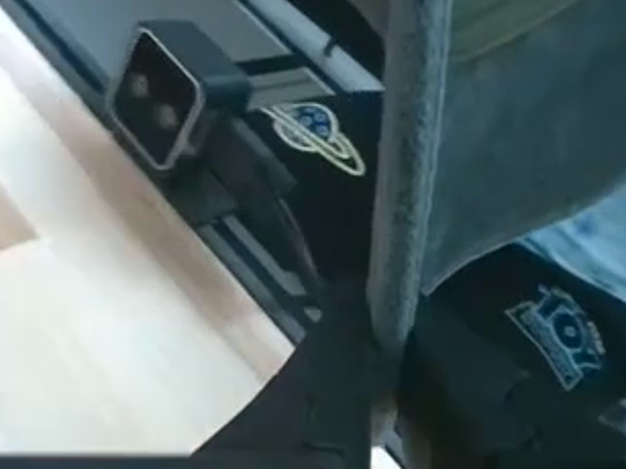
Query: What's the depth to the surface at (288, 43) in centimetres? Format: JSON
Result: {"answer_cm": 219.4}
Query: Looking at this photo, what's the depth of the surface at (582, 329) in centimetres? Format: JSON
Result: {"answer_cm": 68.7}
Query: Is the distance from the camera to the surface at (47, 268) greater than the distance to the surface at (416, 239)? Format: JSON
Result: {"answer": true}
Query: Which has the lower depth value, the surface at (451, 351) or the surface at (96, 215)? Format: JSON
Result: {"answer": "surface at (451, 351)"}
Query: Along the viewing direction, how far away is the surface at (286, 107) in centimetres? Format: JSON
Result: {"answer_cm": 80.5}
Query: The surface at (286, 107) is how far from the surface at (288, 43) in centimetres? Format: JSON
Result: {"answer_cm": 147.1}
